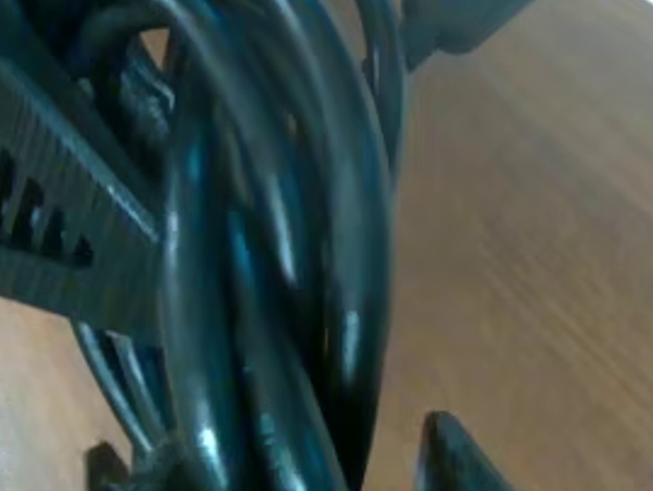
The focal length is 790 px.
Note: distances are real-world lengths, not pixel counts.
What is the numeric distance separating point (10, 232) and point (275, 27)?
0.048 meters

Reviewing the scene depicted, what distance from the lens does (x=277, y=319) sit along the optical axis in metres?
0.084

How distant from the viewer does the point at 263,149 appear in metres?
0.085

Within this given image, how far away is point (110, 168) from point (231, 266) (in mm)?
24

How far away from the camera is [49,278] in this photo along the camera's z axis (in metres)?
0.109

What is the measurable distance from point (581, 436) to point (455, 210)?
14.9 centimetres

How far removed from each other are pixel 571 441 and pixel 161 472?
1.143ft

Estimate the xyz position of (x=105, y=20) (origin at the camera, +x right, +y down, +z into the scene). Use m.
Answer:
(-0.029, -0.029, 0.101)

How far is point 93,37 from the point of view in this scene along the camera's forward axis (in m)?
0.102

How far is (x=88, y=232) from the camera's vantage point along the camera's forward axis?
10.3 centimetres

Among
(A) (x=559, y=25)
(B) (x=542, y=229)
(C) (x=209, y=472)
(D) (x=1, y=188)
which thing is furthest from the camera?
(A) (x=559, y=25)

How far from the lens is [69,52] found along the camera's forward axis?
0.103 metres

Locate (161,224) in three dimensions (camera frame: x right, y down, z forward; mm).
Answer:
(-19, -2, 90)

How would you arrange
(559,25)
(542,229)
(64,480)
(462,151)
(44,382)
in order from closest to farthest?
1. (64,480)
2. (44,382)
3. (542,229)
4. (462,151)
5. (559,25)

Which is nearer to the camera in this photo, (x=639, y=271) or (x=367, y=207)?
(x=367, y=207)

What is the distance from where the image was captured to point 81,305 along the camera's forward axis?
11.1 cm

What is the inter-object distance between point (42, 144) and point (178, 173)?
2.2cm

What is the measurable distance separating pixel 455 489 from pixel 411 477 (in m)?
0.325

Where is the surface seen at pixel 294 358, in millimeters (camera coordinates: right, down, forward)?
(-3, 12, 83)

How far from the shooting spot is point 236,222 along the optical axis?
87mm

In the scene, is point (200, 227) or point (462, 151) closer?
point (200, 227)

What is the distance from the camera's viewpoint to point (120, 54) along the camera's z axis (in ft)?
0.345

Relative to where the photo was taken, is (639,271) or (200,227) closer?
(200,227)
